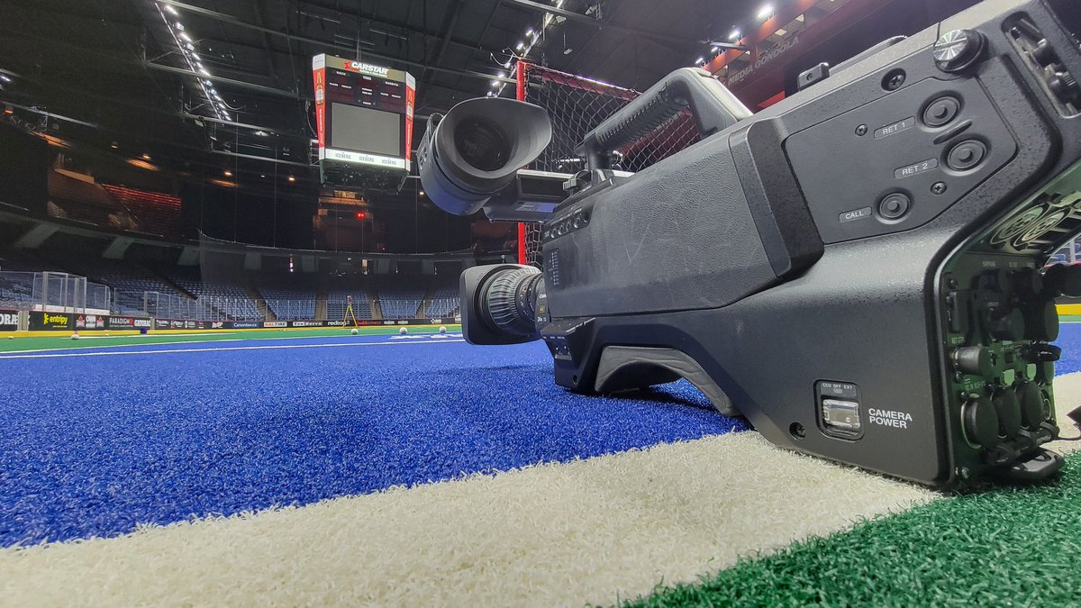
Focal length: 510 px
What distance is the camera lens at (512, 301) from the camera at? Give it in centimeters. about 61.4 centimeters
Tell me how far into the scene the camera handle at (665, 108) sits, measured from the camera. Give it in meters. about 0.470 meters
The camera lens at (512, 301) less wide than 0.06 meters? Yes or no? no
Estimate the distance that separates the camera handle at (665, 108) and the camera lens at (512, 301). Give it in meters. about 0.273 meters
